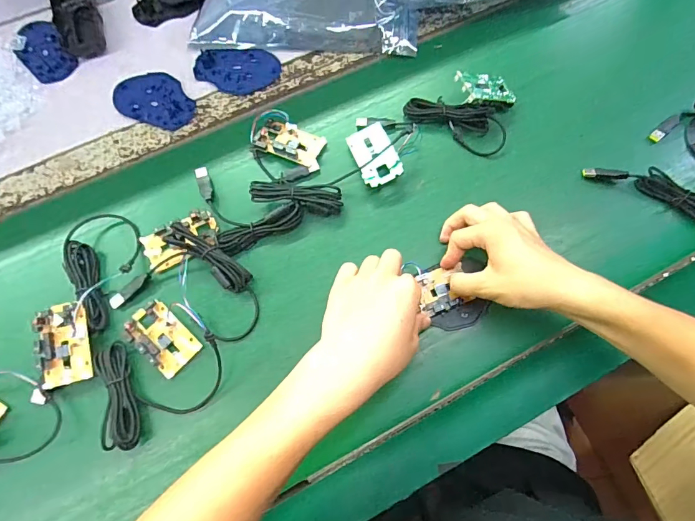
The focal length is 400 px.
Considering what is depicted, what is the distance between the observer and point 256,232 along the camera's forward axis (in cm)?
45.6

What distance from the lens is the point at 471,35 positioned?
1.766ft

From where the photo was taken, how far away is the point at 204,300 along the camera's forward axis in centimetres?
44.8

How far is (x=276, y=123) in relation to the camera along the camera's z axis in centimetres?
50.5

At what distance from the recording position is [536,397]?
0.384 m

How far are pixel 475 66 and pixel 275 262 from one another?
364mm

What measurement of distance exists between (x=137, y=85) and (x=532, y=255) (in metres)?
0.533

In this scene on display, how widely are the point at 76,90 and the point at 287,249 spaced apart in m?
0.368

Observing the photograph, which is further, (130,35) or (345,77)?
(130,35)

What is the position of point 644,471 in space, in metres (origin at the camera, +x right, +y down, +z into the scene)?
(0.306, 0.217, 0.380)

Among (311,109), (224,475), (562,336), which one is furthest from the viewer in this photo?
(311,109)

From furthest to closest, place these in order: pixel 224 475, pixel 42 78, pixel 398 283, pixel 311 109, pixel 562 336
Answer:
pixel 42 78 → pixel 311 109 → pixel 562 336 → pixel 398 283 → pixel 224 475

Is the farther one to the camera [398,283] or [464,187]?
[464,187]

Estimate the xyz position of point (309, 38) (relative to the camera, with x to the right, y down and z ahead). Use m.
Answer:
(-0.048, -0.295, 0.541)

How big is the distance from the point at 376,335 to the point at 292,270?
175 millimetres

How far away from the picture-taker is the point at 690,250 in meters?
0.416

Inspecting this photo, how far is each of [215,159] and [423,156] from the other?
250mm

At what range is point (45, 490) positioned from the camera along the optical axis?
1.355 ft

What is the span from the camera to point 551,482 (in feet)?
1.373

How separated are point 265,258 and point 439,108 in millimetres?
275

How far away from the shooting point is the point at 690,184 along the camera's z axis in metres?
0.447

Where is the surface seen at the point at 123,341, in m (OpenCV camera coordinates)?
(-0.225, 0.083, 0.434)

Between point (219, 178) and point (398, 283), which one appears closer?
point (398, 283)
